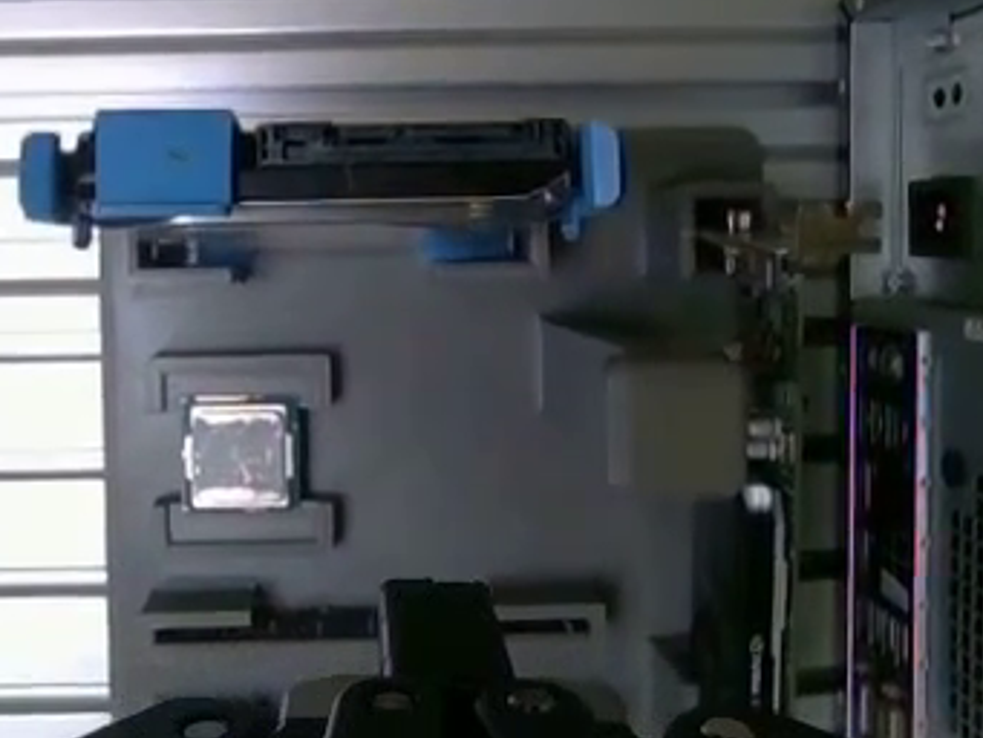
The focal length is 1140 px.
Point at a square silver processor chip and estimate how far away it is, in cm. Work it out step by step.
Location: (243, 439)
Edges: (239, 399), (239, 511)
Size in the image = 511 - 399 = 112 px
True size: about 3.5 cm
Distance = focal length * true size / size in the image = 1140 * 3.5 / 112 = 35.6 cm
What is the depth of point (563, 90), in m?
0.376
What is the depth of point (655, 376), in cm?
23.4
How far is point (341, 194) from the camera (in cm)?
22.2
